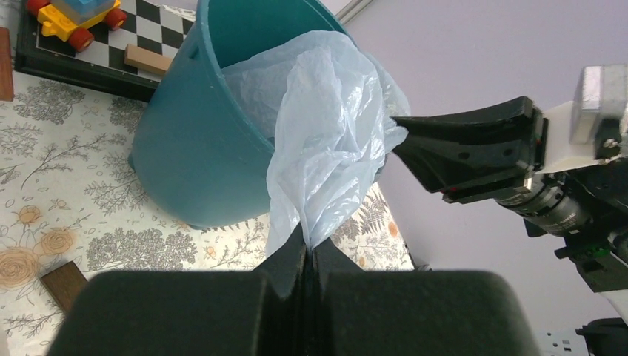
| viewer distance to point x=470, y=237 | 32.6 inches |
| point x=552, y=58 distance from lens | 25.2 inches |
| range to point x=307, y=146 | 5.8 inches |
| lens-to-point x=77, y=258 distance | 14.0 inches |
| point x=303, y=225 distance from lens | 4.9 inches |
| point x=546, y=226 observed depth | 12.0 inches |
| range to point x=410, y=31 | 31.0 inches |
